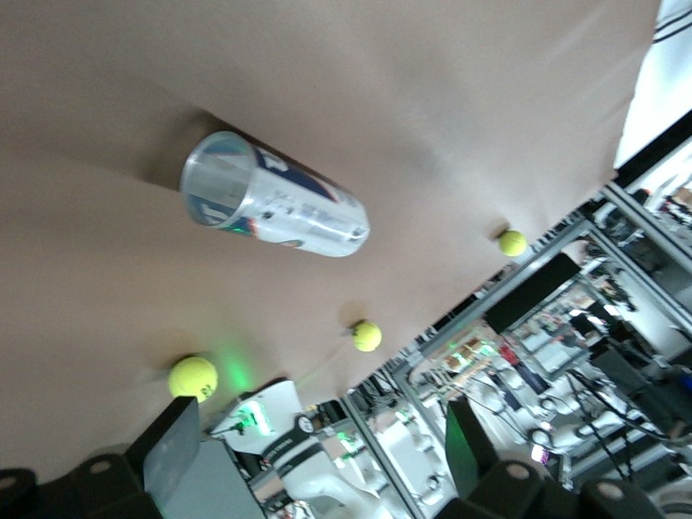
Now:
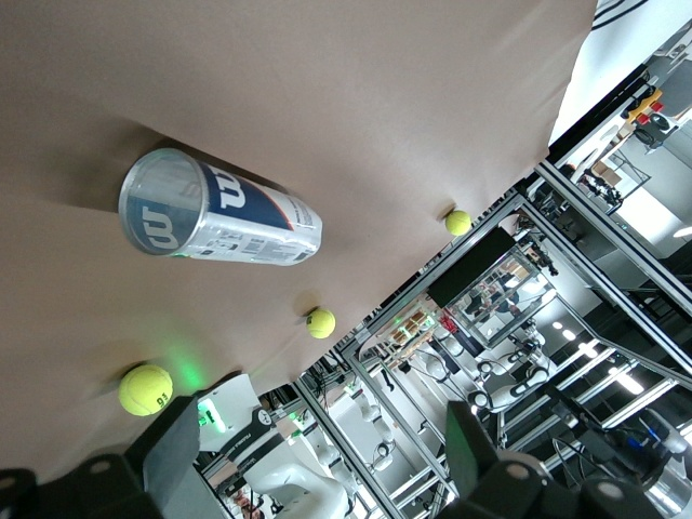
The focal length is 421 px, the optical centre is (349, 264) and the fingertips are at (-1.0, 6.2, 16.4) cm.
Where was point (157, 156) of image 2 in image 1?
[216, 137]
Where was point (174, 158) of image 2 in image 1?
[231, 140]
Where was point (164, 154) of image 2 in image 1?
[223, 136]
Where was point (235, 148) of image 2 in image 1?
[287, 139]
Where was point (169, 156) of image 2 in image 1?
[227, 138]
